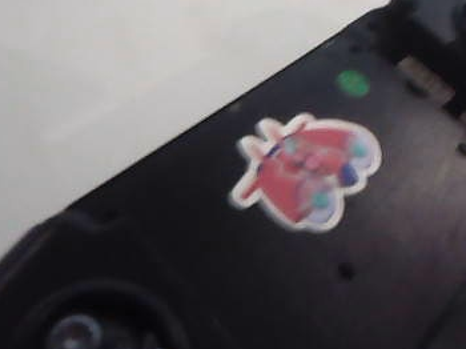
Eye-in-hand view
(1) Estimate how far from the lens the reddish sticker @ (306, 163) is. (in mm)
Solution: Estimated at 168 mm.
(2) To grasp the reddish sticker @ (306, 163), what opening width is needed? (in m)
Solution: My estimate is 0.03 m.
